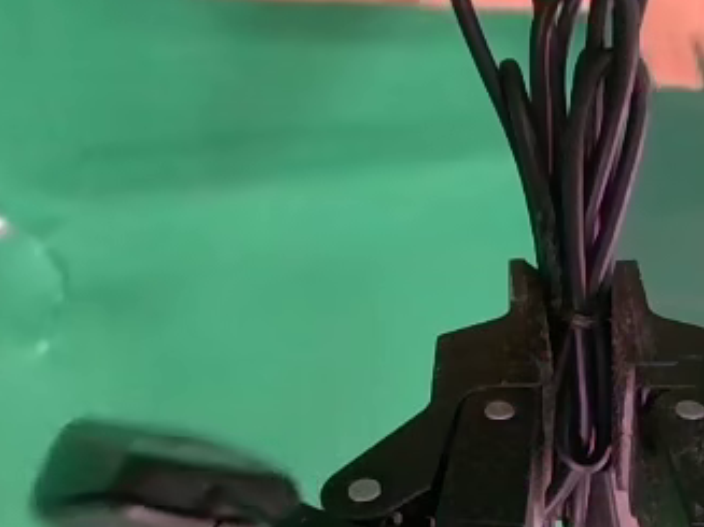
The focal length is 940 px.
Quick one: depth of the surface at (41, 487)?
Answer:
I'd say 39.5 centimetres.
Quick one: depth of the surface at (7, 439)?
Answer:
I'd say 38.7 centimetres.
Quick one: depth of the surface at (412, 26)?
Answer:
I'd say 43.2 centimetres.
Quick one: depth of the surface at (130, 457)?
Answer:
I'd say 40.2 centimetres.
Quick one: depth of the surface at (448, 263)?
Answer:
I'd say 45.7 centimetres.
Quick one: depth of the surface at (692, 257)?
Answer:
I'd say 159.2 centimetres.
